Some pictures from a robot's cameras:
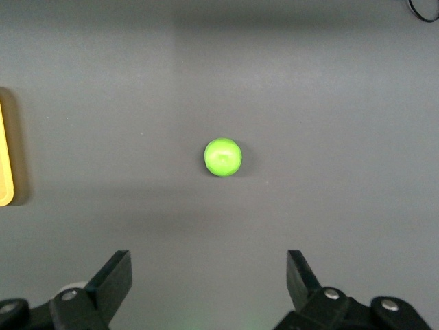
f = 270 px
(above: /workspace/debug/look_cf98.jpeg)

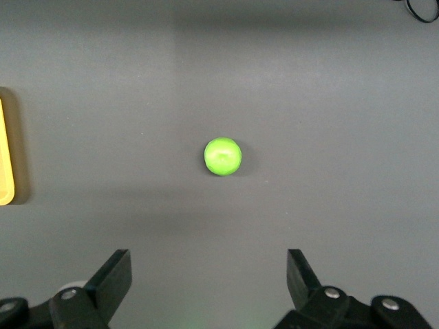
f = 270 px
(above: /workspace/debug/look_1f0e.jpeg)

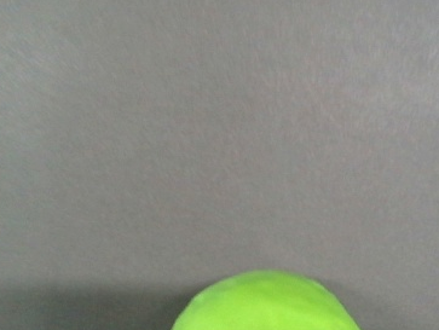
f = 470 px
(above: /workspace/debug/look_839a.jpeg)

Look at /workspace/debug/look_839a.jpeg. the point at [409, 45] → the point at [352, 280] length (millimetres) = 106
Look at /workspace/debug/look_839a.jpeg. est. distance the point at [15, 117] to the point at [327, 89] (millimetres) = 137
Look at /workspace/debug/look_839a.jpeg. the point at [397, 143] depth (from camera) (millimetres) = 198
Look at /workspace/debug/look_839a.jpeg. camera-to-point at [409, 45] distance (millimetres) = 201
